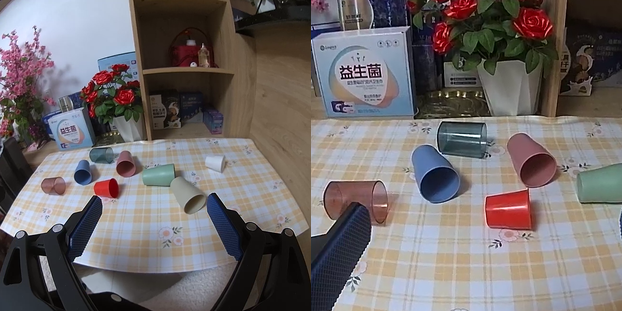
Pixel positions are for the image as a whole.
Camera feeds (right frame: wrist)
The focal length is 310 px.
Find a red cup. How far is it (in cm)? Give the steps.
Position in the image: (508, 209)
Edge pixels: (485, 213), (532, 209)
Size in pixels = sqrt((532 - 485)^2 + (213 - 209)^2) = 47 px
Actual size ≈ 7.0 cm
Depth = focal length * actual size / size in pixels = 310 * 7.0 / 47 = 46.2 cm
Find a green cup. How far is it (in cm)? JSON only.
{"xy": [607, 182], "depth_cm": 48.9}
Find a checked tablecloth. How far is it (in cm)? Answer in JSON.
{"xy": [496, 277], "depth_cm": 38.6}
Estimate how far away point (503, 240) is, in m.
0.45
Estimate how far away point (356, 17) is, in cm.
80.7
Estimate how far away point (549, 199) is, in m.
0.53
